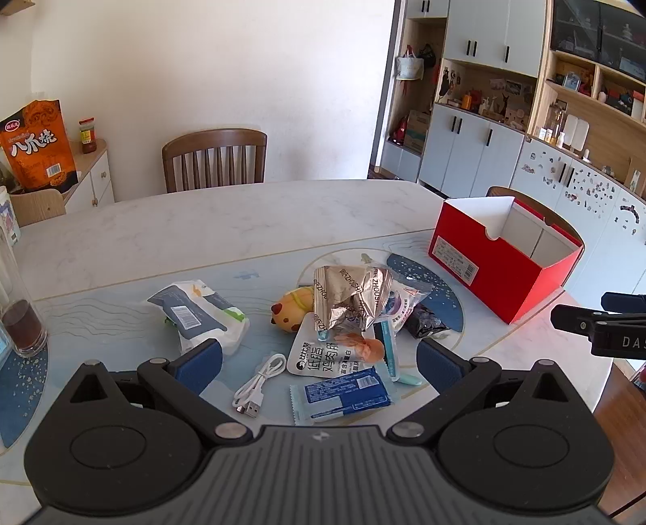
Query: Sweeping your eyes right to left across the picture, which one do you see second, the white snack pouch @ (x=325, y=358) or the tissue pack @ (x=200, y=315)?
Result: the tissue pack
Query: Which side edge of the frame is the empty red box @ (x=505, y=259) closest to: right or left?
Result: right
Query: If the photo is flipped horizontally, on which side of the tissue pack @ (x=200, y=315) would the blue wrapped bar @ (x=343, y=394) appear: right or left?
Result: left
